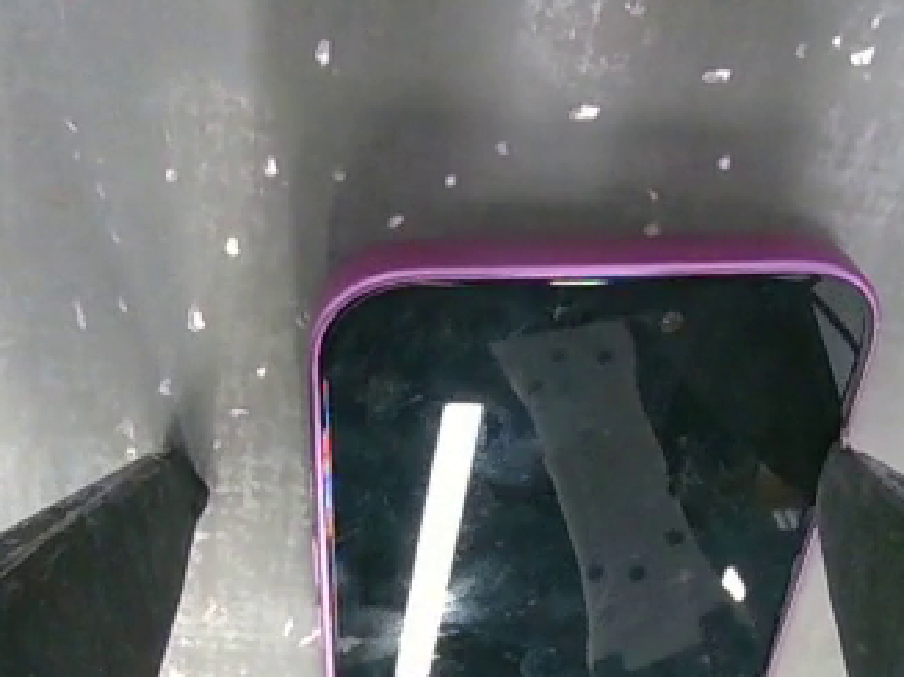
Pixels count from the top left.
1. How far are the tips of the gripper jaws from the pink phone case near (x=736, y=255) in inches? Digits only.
1.7
